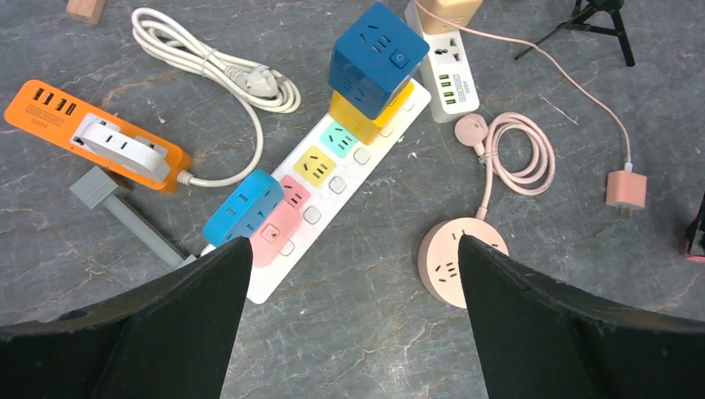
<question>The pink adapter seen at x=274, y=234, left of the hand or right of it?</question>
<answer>left</answer>
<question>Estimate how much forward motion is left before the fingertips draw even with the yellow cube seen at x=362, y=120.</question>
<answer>approximately 20.0 cm</answer>
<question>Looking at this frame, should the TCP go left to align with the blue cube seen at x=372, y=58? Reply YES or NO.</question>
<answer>NO</answer>
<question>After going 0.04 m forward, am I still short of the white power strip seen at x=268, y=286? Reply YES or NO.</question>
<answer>YES</answer>
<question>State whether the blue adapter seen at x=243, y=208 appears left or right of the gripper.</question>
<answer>left</answer>
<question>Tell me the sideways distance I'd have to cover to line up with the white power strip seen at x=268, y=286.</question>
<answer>8.7 cm to the left</answer>
